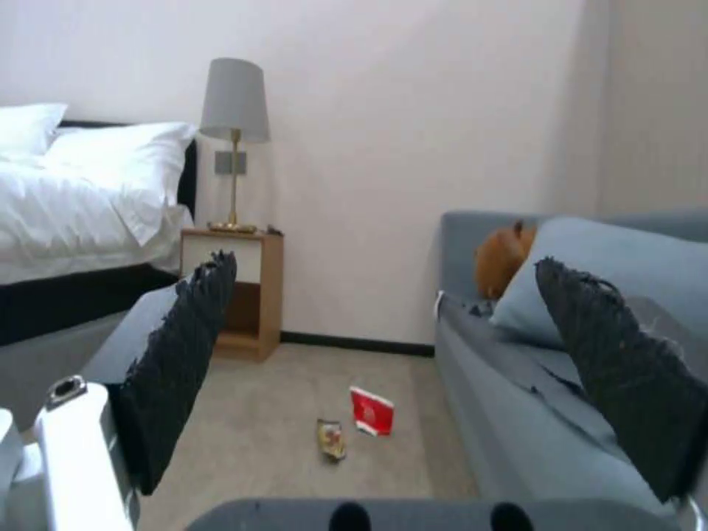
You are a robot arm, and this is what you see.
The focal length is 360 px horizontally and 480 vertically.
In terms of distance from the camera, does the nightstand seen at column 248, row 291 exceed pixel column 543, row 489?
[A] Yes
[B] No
A
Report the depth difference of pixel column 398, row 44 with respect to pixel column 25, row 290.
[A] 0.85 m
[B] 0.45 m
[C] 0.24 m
A
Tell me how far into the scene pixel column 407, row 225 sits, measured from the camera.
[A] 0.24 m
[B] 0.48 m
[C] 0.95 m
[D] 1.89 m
D
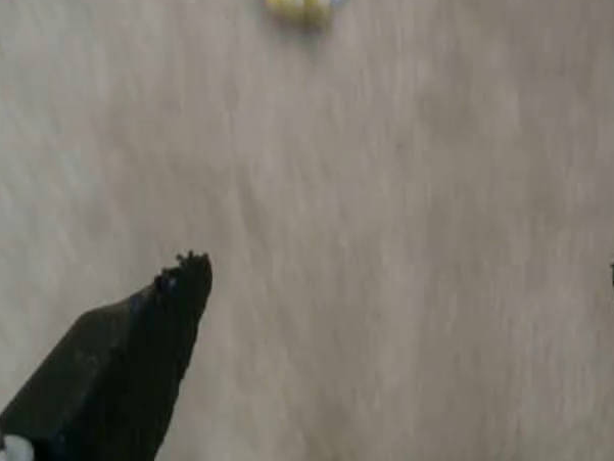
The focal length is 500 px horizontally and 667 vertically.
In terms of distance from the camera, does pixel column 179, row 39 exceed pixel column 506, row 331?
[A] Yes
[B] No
A
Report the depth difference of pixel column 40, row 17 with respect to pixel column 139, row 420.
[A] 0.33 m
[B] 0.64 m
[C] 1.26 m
A
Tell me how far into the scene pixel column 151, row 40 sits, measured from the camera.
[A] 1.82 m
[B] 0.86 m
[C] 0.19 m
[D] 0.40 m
D
